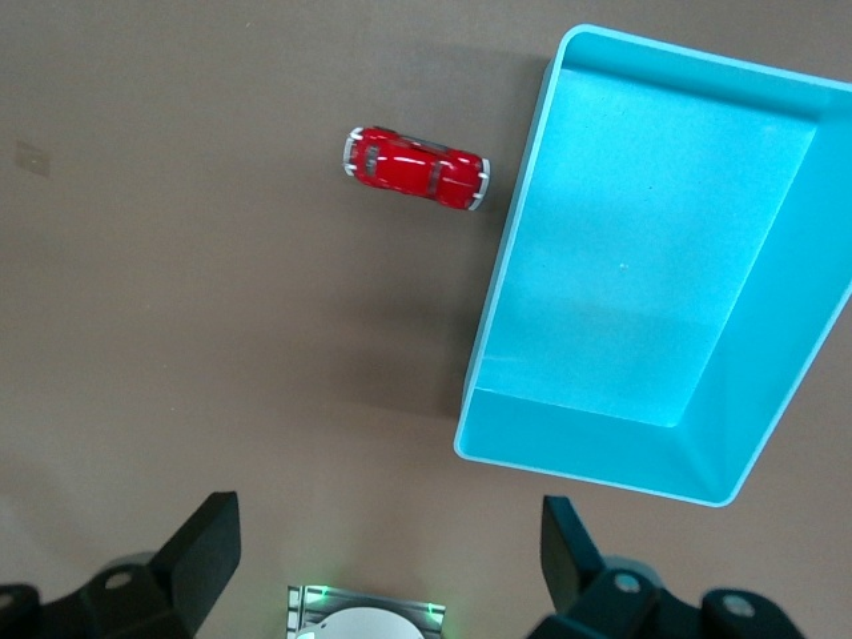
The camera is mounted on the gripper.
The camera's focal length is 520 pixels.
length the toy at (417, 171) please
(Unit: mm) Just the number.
119
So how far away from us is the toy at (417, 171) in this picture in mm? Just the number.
401
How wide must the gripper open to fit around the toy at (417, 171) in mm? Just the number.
42
